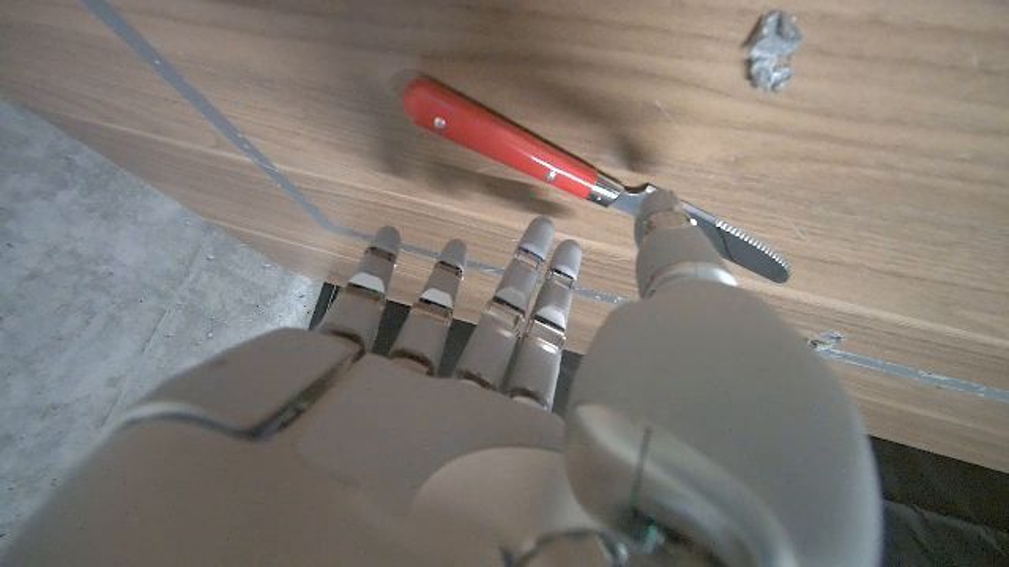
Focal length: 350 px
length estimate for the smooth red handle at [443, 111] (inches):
3.4
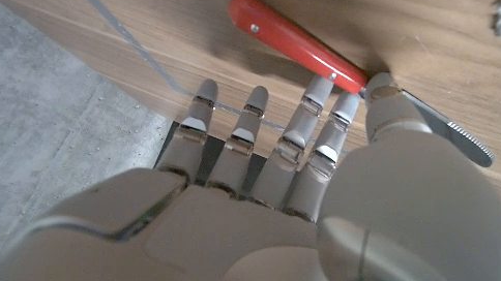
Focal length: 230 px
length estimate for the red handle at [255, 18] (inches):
3.3
